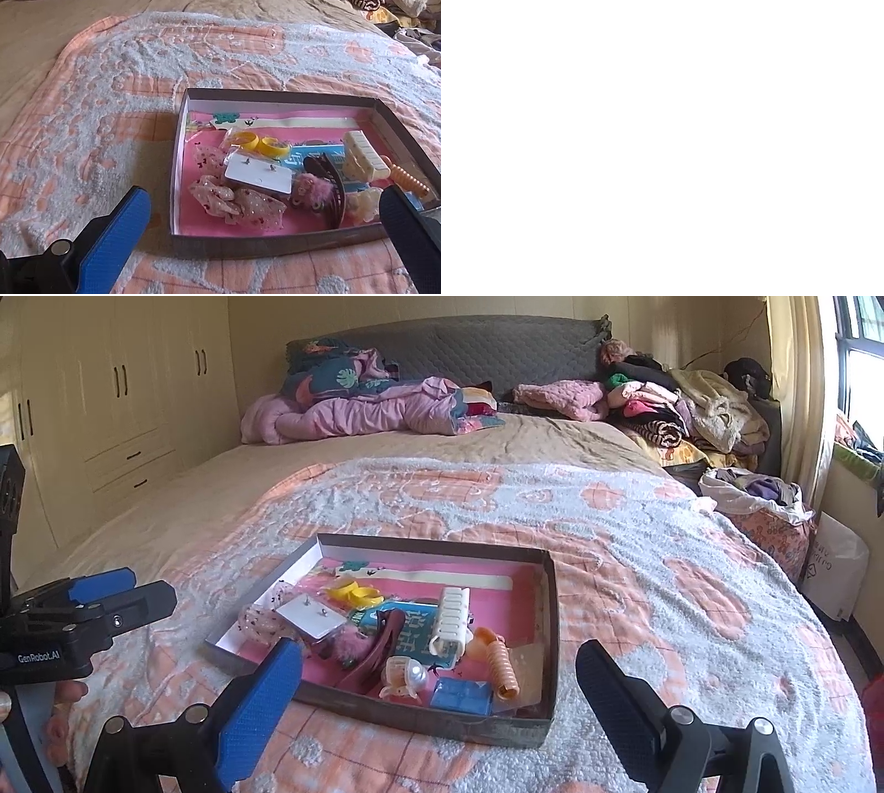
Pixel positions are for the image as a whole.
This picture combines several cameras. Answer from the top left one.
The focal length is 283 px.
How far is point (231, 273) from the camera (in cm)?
20.6
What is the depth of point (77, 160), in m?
0.275
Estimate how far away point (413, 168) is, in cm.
32.3
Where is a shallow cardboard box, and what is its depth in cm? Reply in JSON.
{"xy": [277, 242], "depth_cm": 21.0}
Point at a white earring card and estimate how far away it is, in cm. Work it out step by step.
Position in the image: (259, 178)
Opposite edges: (228, 164), (291, 181)
Size in the image = √((291 - 228)² + (181 - 164)²) = 65 px
Actual size ≈ 6.4 cm
Distance from the camera = focal length × actual size / size in the image = 283 × 6.4 / 65 = 27.9 cm
